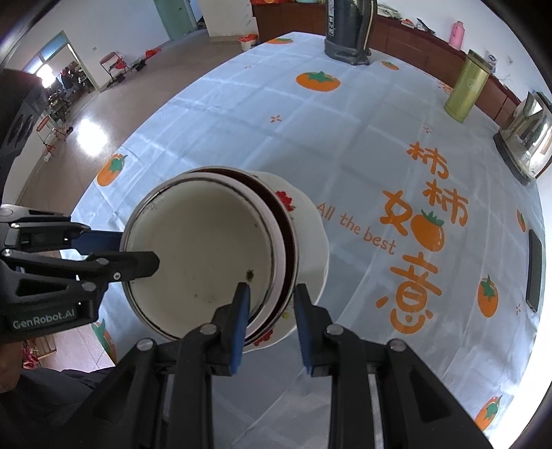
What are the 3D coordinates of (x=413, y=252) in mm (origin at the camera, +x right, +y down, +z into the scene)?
(167, 19, 205)

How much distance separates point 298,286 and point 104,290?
0.351 feet

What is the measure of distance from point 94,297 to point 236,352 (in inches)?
2.61

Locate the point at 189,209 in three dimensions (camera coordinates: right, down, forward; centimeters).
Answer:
(-5.8, -1.9, 14.5)

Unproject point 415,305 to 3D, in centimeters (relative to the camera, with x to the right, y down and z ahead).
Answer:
(16.1, 7.6, 18.4)

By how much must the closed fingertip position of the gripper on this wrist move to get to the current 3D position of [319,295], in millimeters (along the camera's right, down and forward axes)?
(39, 12, 35)

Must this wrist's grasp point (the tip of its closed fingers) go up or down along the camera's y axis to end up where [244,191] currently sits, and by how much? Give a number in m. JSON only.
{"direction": "up", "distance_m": 0.064}

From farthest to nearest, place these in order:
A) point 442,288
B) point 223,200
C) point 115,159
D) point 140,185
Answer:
1. point 115,159
2. point 140,185
3. point 442,288
4. point 223,200

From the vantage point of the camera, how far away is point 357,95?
0.310 m

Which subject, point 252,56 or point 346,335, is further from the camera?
point 252,56

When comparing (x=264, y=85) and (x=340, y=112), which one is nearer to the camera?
(x=340, y=112)

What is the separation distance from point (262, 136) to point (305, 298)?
0.258 metres

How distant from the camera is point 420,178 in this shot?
0.777 ft

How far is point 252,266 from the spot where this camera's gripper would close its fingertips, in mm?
31

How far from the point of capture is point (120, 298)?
228 mm

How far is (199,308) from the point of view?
0.489 ft

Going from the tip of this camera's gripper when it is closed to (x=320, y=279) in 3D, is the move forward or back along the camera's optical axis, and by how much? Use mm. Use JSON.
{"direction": "forward", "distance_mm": 40}

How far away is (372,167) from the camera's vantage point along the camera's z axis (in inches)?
9.84

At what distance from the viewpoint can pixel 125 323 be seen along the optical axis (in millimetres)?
215

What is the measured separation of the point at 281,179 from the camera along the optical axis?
206 millimetres

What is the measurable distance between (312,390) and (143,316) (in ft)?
0.568

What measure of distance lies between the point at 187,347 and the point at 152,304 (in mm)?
82

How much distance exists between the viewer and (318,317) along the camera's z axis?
88mm

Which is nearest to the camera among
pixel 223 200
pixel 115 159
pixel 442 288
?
pixel 223 200

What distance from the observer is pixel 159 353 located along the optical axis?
0.065 m

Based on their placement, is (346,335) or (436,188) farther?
(436,188)

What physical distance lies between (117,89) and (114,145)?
7.496 ft
